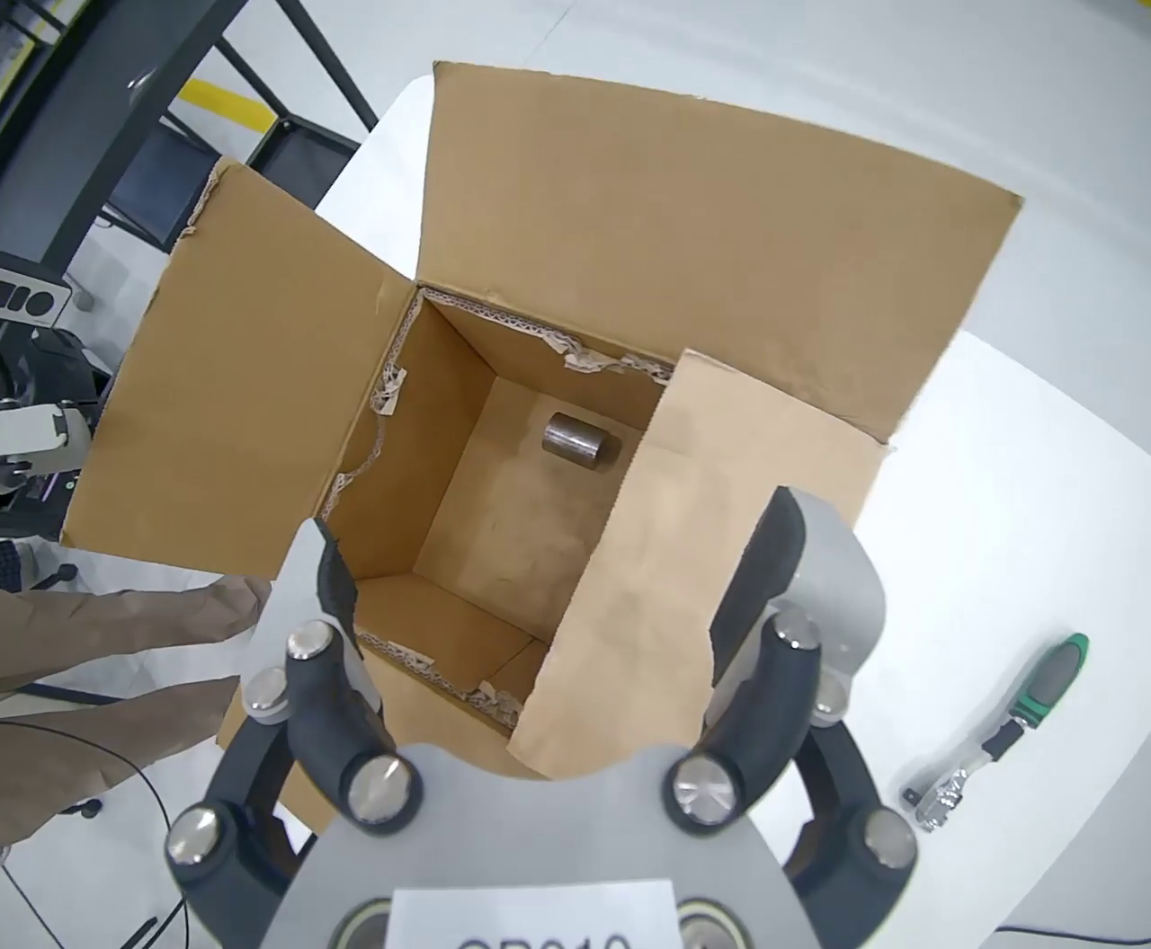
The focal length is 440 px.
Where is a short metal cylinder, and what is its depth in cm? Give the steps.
Location: (580, 444)
Opposite edges: (545, 428), (616, 457)
Size in the image = √((616 - 545)² + (457 - 428)²) = 77 px
Actual size ≈ 7.3 cm
Depth = focal length · actual size / size in the image = 440 · 7.3 / 77 = 41.7 cm
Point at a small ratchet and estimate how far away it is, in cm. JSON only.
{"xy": [998, 738], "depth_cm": 30.2}
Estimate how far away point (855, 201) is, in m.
0.183
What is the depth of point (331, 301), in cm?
27.0
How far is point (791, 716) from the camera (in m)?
0.064
